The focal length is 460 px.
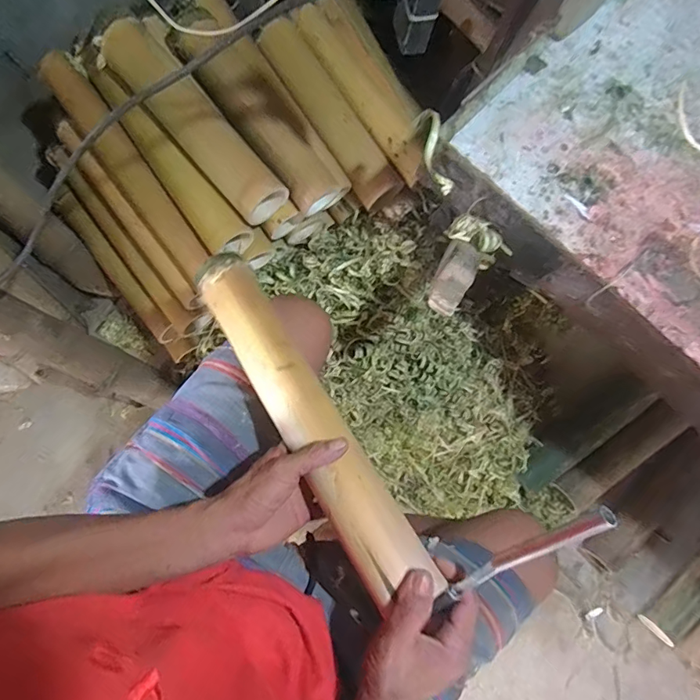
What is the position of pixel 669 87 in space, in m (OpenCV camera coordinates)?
(0.372, -0.308, 0.535)

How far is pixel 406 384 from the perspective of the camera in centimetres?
78.9

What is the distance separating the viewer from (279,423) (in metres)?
0.45

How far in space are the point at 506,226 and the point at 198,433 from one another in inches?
16.88

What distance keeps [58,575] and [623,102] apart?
0.72 meters

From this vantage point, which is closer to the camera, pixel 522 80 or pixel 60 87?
pixel 522 80

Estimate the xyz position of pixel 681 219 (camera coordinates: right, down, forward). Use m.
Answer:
(0.361, -0.144, 0.508)

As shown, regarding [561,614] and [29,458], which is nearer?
[29,458]

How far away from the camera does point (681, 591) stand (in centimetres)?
93.8

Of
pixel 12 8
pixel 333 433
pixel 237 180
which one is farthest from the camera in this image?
pixel 12 8

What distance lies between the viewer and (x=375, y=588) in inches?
15.58

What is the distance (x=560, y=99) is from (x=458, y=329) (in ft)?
1.21

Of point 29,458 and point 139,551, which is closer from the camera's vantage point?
point 139,551

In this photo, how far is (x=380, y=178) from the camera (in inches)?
28.60

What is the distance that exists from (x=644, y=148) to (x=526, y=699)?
1.00 m

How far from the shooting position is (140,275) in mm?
794

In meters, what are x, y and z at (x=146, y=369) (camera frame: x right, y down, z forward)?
(-0.412, 0.037, 0.905)

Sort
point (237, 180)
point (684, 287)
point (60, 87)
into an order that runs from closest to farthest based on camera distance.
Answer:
1. point (684, 287)
2. point (237, 180)
3. point (60, 87)

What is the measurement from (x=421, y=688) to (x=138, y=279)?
28.74 inches

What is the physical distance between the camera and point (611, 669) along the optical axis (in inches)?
37.36

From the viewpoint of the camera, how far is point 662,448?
0.94 m

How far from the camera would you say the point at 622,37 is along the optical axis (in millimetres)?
543

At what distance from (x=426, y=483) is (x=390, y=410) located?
192mm
